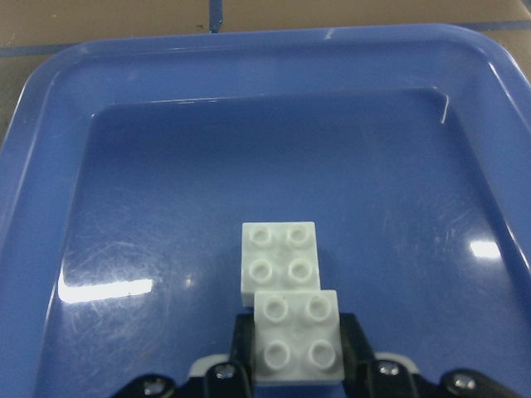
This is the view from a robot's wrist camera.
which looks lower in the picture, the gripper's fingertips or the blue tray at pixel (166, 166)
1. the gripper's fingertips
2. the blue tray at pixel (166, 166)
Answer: 1
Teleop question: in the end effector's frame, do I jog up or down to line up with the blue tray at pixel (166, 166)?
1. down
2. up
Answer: 2
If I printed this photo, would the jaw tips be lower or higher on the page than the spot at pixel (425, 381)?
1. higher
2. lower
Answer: 1
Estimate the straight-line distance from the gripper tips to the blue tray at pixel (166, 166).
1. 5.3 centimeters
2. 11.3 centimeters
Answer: 2
